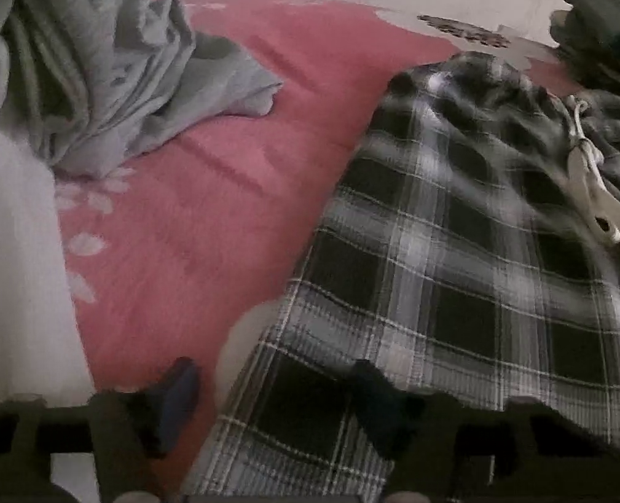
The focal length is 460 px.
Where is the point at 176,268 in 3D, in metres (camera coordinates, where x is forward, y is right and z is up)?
(0.194, -0.058, -0.007)

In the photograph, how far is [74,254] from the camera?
0.622ft

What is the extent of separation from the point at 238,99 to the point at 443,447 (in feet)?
0.856

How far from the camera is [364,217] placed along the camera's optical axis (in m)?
0.214

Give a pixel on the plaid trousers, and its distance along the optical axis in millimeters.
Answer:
(472, 266), 205 millimeters

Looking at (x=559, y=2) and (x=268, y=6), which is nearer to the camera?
(x=268, y=6)

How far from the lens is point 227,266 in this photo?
19.9cm

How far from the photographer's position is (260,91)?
11.63 inches

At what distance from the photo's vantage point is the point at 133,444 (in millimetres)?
74

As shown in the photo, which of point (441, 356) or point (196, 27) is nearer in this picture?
point (441, 356)

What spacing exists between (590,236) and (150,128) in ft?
0.863

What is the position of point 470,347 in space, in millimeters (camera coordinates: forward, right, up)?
(175, 65, -38)

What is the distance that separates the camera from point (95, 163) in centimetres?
22.7

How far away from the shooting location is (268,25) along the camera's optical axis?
1.461 feet

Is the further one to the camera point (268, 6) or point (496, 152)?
point (268, 6)

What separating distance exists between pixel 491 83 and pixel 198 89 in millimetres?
229

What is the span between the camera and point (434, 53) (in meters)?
0.438

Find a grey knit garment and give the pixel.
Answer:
[72, 28]

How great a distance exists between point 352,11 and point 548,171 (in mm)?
365
